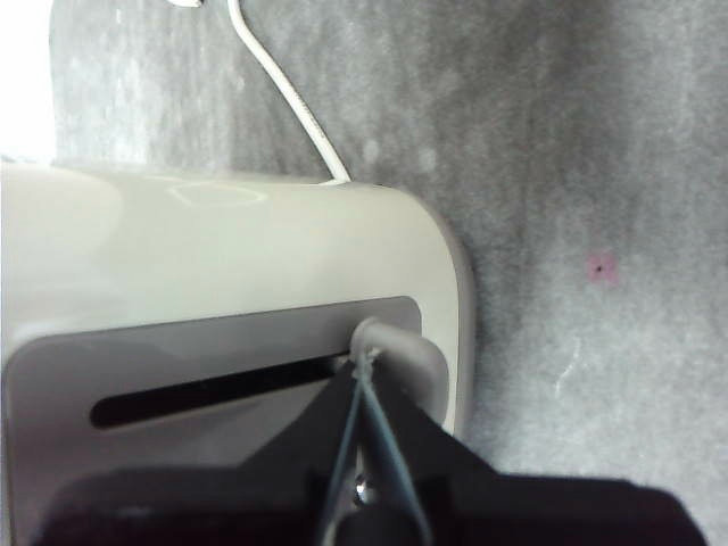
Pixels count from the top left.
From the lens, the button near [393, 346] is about 13.4 cm away.
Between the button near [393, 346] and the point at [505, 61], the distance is 10.5 cm.
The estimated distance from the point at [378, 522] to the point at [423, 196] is 14.0 cm.
